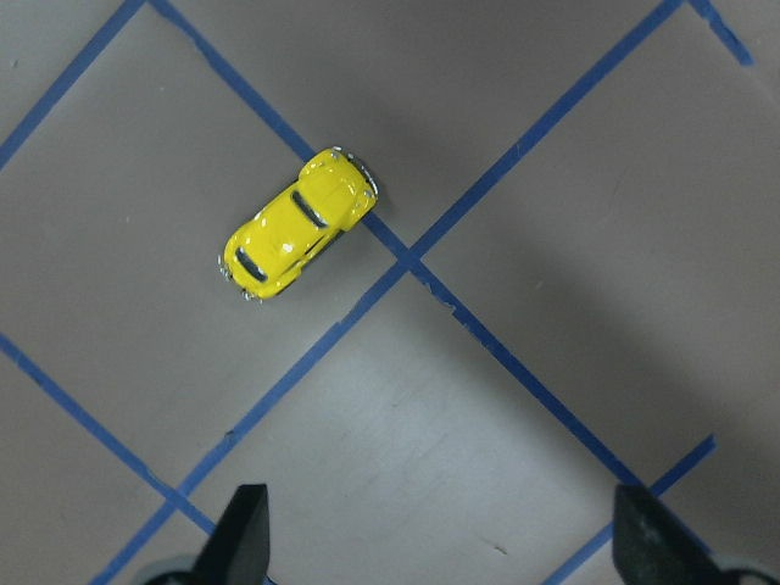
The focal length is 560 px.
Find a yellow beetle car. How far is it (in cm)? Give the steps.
Location: (334, 191)
Opposite edges: (237, 284), (362, 163)
Span in the image = √((362 − 237)² + (284 − 163)²) = 174 px
Real span ≈ 10.7 cm
Distance = focal length × real span / span in the image = 560 × 10.7 / 174 = 34.4 cm
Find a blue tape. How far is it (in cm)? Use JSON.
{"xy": [26, 133], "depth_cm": 35.0}
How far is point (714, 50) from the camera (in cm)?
33.8
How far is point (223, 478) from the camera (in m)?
0.38
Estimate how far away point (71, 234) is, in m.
0.36
